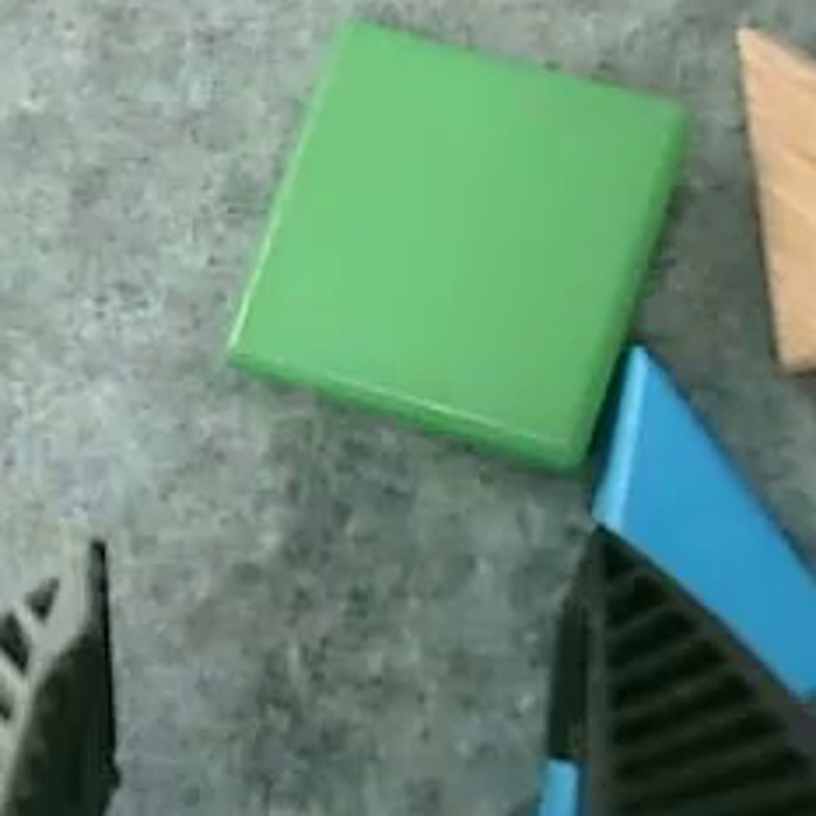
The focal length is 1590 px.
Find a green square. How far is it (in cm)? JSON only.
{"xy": [467, 215], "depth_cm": 13.6}
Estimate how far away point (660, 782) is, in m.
0.094
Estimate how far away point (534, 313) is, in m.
0.134
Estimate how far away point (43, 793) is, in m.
0.101
